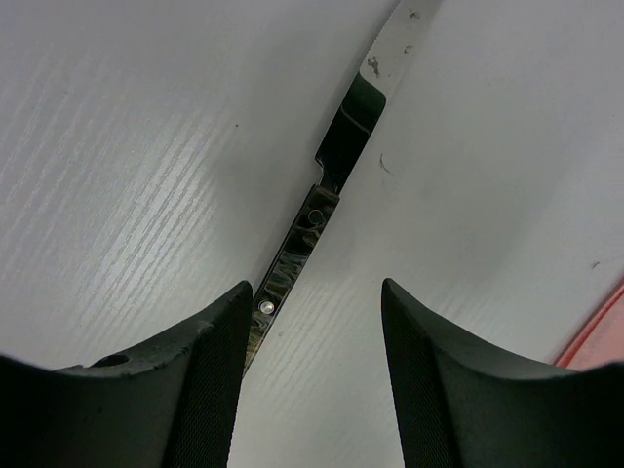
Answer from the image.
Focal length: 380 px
Only counting the approach direction, the knife is forward of the fingertip plane by eight centimetres.
Taken left-right from the claw, the knife is located four centimetres right.
